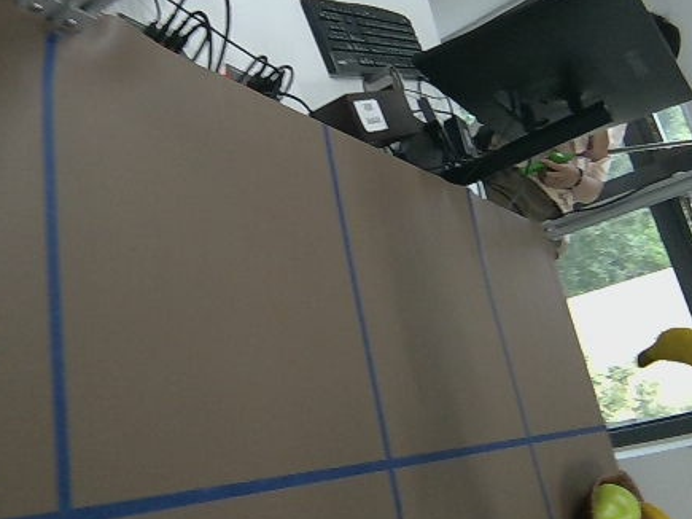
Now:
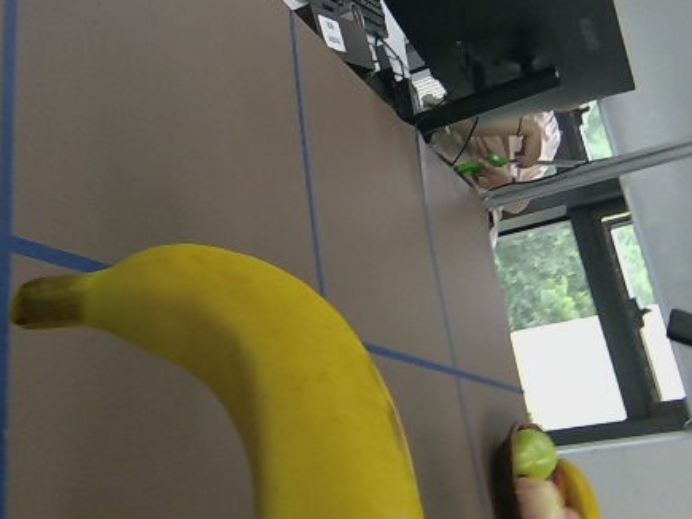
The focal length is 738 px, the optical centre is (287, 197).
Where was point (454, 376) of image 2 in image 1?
[529, 444]
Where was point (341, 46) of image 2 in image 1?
[381, 124]
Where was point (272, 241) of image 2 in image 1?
[325, 389]
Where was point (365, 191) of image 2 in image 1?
[416, 285]
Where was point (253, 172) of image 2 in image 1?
[299, 324]
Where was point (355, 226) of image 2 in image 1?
[409, 329]
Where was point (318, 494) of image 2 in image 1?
out of view
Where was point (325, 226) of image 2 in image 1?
[378, 345]
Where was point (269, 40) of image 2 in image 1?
[302, 170]
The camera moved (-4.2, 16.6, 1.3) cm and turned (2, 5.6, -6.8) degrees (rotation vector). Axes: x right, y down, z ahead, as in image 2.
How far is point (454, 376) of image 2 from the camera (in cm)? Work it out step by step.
In image 1: (529, 444)
Lens distortion: small
With the camera's turn undone = (529, 444) rotated by (-2, -5.6, 6.8) degrees = (422, 489)
Parallax in y = 489 − 376 = 113 px
Pixels from centre = 489 − 197 = 292 px
Depth = (focal length × move down − pixels from centre × move ahead) ÷ parallax = (738 × 16.6 − 292 × 1.3) ÷ 113 = (12250.8 − 379.6) ÷ 113 = 11871.2 ÷ 113 = 105.1 cm
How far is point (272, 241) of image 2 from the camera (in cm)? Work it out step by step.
In image 1: (325, 389)
Lens distortion: small
With the camera's turn undone = (325, 389) rotated by (-2, -5.6, 6.8) degrees = (228, 416)
Parallax in y = 416 − 241 = 175 px
Pixels from centre = 416 − 197 = 219 px
Depth = (focal length × move down − pixels from centre × move ahead) ÷ parallax = (738 × 16.6 − 219 × 1.3) ÷ 175 = (12250.8 − 284.7) ÷ 175 = 11966.1 ÷ 175 = 68.4 cm
